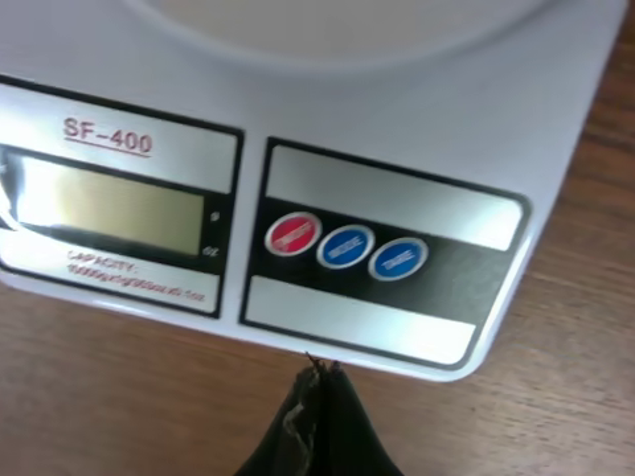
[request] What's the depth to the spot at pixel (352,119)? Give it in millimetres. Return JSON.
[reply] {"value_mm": 102}
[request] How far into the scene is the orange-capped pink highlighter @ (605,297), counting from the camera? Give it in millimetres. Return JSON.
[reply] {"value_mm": null}
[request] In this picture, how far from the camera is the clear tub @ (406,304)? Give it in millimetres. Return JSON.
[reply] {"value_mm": null}
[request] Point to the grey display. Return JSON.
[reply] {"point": [106, 205]}
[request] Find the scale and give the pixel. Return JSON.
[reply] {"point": [438, 119]}
